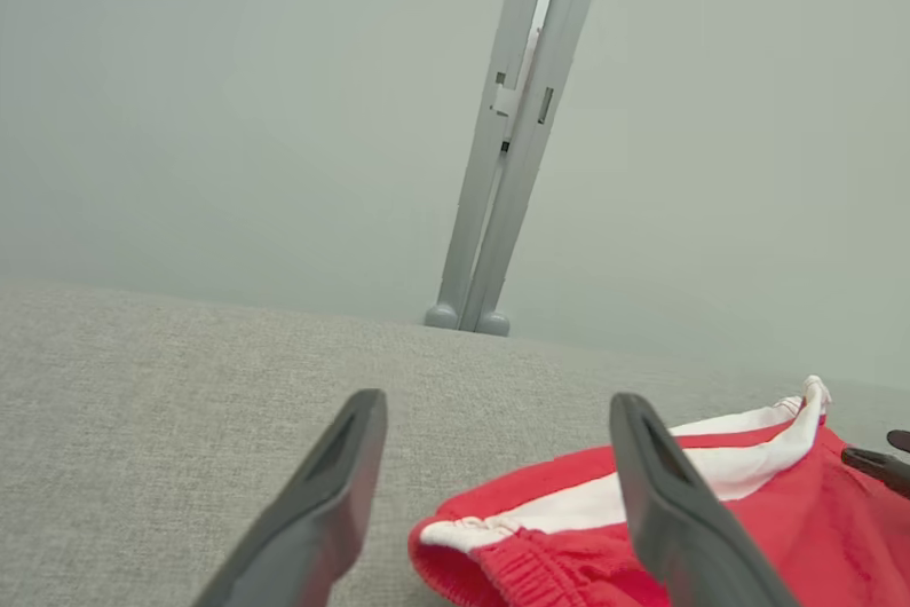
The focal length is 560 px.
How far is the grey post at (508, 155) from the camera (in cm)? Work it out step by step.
True size ~ 7.8 cm
Edges: (471, 146), (540, 163)
Size in pixels = sqrt((540 - 471)**2 + (163 - 146)**2) = 71 px
Depth = focal length * true size / size in pixels = 560 * 7.8 / 71 = 61.5 cm
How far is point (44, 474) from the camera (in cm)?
19.8
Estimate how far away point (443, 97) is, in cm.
55.8
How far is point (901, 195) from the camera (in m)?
0.707
